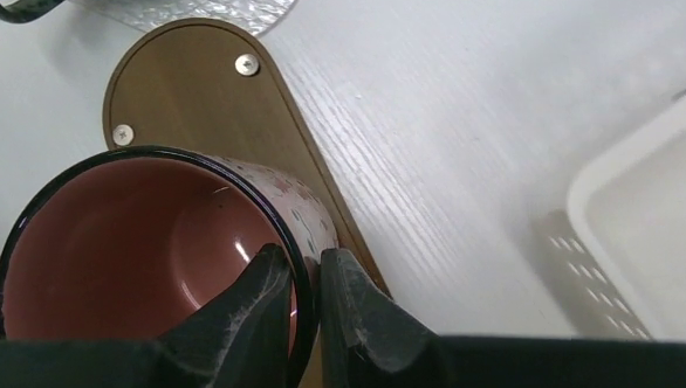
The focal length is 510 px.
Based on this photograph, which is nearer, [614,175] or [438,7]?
[614,175]

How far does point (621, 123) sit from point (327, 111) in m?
0.156

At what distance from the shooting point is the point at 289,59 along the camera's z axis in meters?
0.288

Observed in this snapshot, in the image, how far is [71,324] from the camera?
154 millimetres

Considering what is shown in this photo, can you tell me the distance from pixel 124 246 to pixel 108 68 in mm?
170

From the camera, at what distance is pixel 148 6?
29.5cm

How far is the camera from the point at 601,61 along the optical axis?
0.277 metres

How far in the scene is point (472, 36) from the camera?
0.283m

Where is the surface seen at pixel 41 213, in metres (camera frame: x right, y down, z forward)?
(-0.084, 0.005, 0.136)

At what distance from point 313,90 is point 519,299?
15.9 cm

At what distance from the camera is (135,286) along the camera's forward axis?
177mm

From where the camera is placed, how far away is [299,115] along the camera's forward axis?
0.850ft

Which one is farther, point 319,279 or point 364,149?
point 364,149

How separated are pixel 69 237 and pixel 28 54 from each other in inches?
8.33

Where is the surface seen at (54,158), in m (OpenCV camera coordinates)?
(-0.173, -0.021, 0.292)

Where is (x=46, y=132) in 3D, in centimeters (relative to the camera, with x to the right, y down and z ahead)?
(-18.0, -3.7, 29.4)

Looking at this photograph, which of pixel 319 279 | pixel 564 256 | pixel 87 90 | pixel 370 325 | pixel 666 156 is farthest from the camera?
pixel 87 90

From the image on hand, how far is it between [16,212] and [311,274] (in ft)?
0.807

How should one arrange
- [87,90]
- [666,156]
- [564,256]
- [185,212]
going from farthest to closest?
[87,90] > [666,156] > [564,256] > [185,212]

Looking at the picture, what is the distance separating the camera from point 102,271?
0.164 metres

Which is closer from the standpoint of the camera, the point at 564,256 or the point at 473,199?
the point at 564,256

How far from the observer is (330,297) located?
111 mm

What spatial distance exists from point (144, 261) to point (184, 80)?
12.0 centimetres
